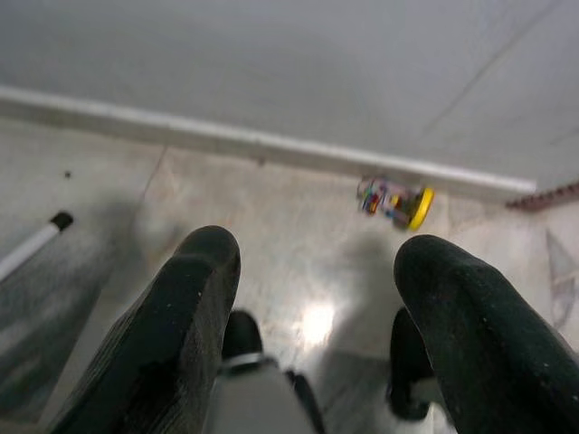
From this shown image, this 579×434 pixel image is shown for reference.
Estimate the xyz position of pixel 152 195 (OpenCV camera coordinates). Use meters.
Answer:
(-0.245, -0.034, 0.655)

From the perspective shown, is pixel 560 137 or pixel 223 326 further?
pixel 560 137

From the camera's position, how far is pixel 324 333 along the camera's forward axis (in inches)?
25.48

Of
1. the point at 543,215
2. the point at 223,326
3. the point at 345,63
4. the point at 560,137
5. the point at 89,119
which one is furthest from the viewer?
the point at 543,215

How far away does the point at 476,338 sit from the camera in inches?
2.56

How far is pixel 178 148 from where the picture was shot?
0.67 metres

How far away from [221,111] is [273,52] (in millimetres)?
174

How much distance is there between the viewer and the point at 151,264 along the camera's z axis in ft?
2.09

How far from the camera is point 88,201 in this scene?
25.25 inches

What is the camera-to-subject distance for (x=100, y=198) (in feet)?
2.12

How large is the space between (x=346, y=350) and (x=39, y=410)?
504 mm

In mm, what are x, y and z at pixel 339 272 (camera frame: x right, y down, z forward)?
(90, 105, 669)

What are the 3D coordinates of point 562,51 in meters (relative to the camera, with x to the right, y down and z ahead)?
(0.245, -0.147, 0.328)

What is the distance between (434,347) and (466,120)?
1.474 feet

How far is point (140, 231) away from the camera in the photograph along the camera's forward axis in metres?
0.64

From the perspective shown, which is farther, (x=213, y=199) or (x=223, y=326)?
(x=213, y=199)

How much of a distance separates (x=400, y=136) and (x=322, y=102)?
0.443 ft

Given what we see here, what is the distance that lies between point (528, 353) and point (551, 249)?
836mm

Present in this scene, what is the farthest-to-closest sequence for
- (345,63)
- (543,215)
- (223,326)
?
(543,215)
(345,63)
(223,326)

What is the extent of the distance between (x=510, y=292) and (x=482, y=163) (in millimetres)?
585

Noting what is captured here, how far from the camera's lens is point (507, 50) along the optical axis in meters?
0.34

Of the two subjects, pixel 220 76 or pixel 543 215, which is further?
pixel 543 215

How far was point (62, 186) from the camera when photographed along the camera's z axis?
0.64 m
